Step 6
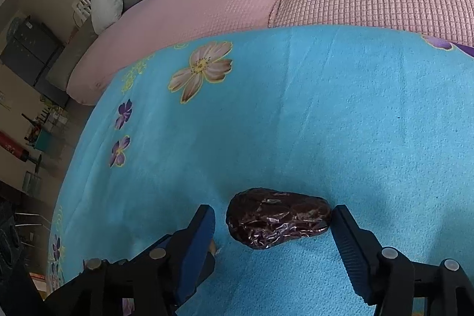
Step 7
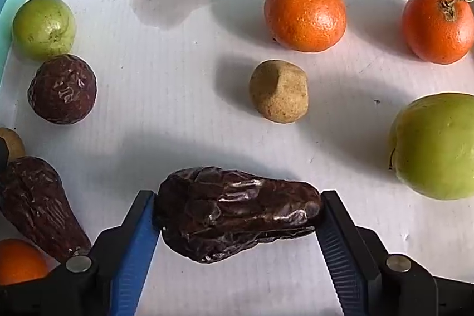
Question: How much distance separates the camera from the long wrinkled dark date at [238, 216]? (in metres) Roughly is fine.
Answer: approx. 0.10 metres

